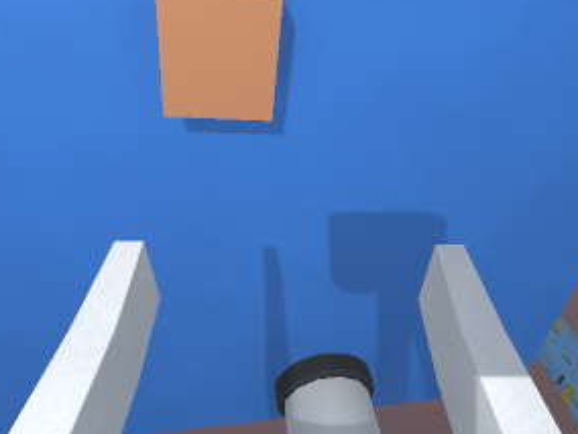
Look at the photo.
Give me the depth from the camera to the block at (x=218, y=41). I'd say 20.0cm.
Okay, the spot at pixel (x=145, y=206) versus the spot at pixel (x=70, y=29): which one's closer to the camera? Looks like the spot at pixel (x=70, y=29).
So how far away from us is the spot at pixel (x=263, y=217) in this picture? That's 30.8cm.
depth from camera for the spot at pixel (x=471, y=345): 8.2cm or so.
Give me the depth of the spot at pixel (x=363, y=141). That's 28.2cm.
